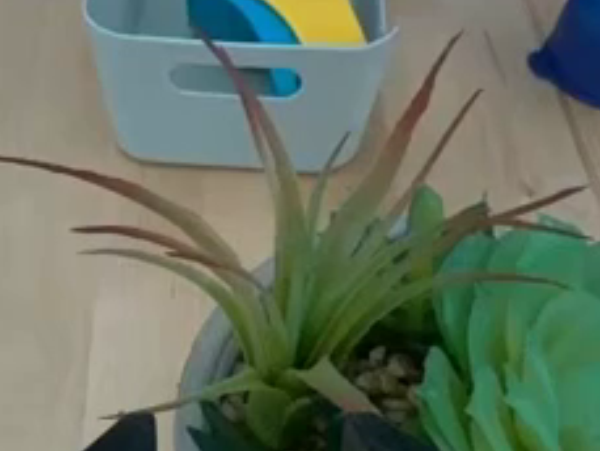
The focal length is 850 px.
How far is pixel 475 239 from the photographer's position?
0.649 feet

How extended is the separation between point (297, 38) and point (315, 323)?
0.25 meters

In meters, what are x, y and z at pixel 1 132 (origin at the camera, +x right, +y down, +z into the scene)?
(-0.158, -0.049, 0.434)

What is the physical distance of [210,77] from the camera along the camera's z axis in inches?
14.83

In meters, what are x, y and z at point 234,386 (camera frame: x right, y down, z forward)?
(-0.014, 0.033, 0.174)

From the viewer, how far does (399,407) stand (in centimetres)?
17.9

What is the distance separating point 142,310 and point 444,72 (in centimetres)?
22.8

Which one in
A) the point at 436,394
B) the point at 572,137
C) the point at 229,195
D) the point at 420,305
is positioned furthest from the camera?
the point at 572,137

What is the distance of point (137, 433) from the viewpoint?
96mm

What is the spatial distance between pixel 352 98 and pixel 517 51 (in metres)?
0.17

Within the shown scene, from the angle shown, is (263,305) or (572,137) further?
(572,137)

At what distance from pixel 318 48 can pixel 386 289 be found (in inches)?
7.84

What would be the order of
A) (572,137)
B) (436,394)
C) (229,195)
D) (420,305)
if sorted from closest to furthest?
1. (436,394)
2. (420,305)
3. (229,195)
4. (572,137)

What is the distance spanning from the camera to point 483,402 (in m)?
0.17

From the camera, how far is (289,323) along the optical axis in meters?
0.17

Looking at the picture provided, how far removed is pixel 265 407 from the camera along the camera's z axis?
178 mm

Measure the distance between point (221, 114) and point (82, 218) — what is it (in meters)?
0.08

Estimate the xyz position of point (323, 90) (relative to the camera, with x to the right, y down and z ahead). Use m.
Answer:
(0.008, -0.057, 0.377)

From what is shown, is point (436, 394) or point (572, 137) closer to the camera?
point (436, 394)

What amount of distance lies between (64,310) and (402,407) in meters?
0.22

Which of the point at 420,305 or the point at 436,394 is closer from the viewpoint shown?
the point at 436,394

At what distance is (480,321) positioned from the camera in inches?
7.03

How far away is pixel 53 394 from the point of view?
13.18 inches
